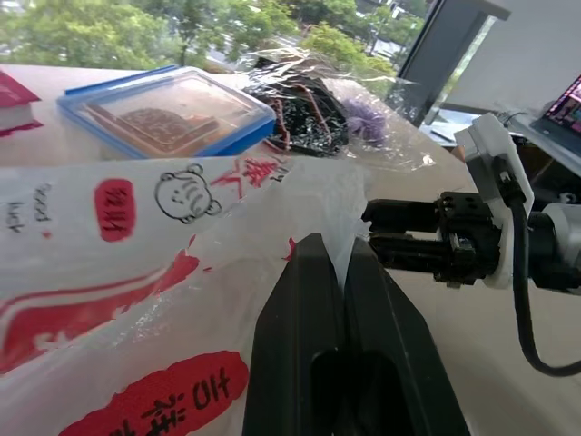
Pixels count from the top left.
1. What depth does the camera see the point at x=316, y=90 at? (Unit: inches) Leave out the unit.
20
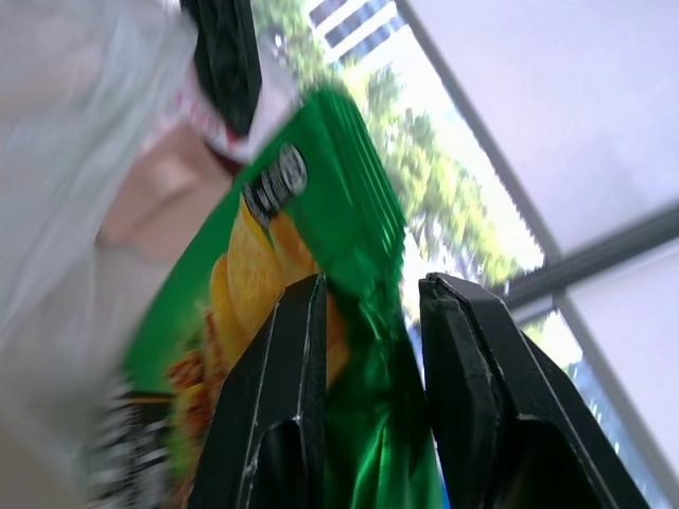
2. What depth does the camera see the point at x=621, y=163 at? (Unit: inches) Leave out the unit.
27
